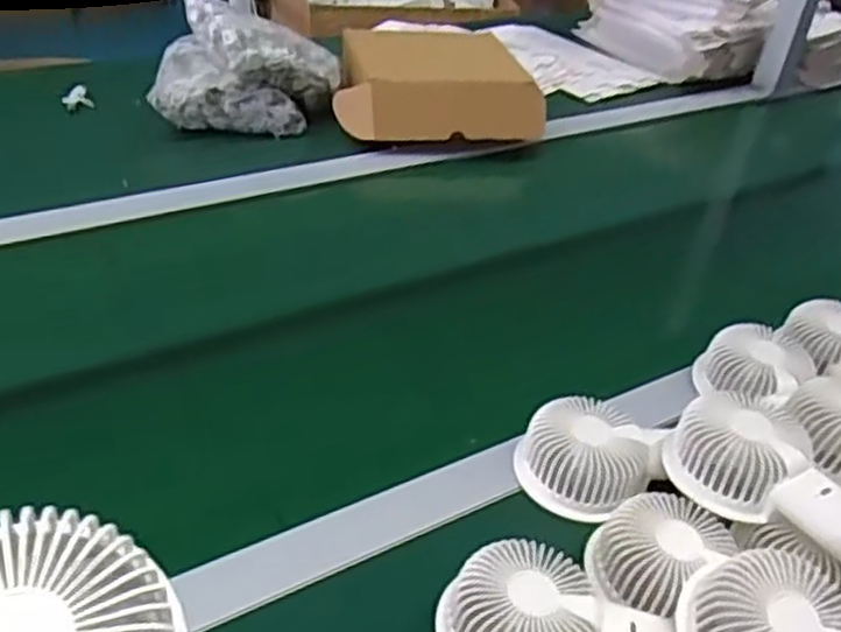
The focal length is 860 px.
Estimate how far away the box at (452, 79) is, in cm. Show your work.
Endpoints: (332, 97), (545, 97)
Physical size ≈ 26.1 cm
Apparent size = 545 − 332 = 213 px
Distance from the camera = focal length × physical size / apparent size = 860 × 26.1 / 213 = 105.4 cm
